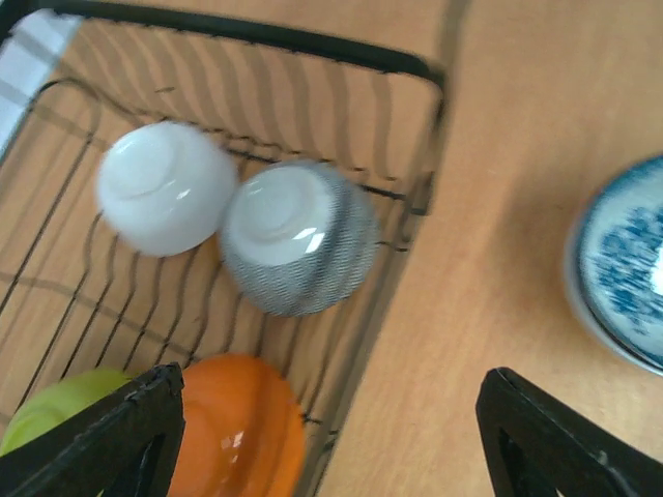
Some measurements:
Find the grey speckled bowl. Give the pixel, then the depth in inches. 298,238, 9.6 in
Given 6 in, is the orange bowl nearer the camera than that? (yes/no) No
